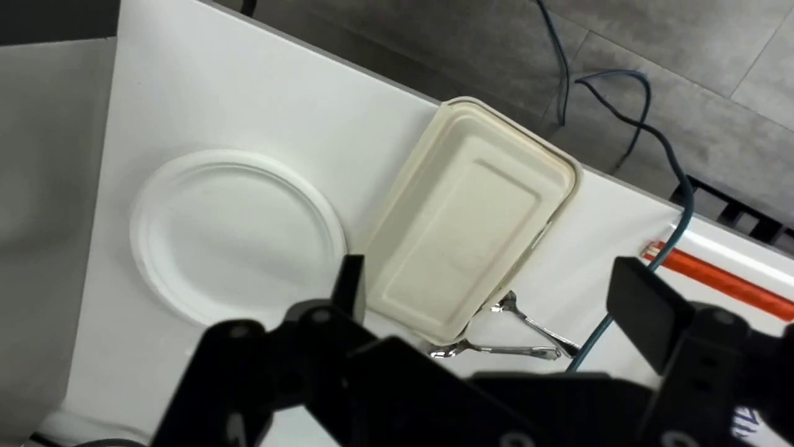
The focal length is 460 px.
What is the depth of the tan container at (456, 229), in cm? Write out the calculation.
True size ≈ 21.7 cm
Opposite edges: (401, 322), (522, 127)
Size in pixels = √((522 − 401)² + (322 − 127)²) = 229 px
Depth = focal length × true size / size in pixels = 460 × 21.7 / 229 = 43.6 cm
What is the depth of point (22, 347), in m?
0.49
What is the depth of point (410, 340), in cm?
55.5
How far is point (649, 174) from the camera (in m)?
1.38
